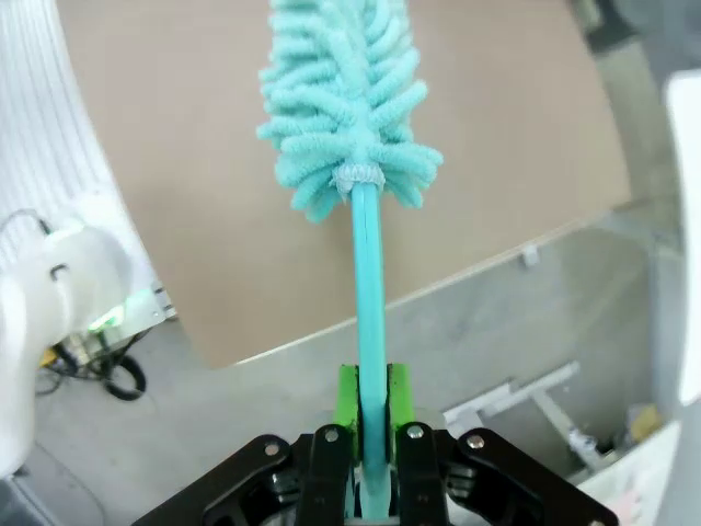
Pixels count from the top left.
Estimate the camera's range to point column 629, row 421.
~163.7 centimeters
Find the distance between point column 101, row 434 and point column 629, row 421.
~268.1 centimeters
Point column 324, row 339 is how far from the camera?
~141.0 centimeters
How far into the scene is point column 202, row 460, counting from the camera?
~152.3 centimeters
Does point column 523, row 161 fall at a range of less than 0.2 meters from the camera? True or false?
false
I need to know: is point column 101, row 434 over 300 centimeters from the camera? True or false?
false
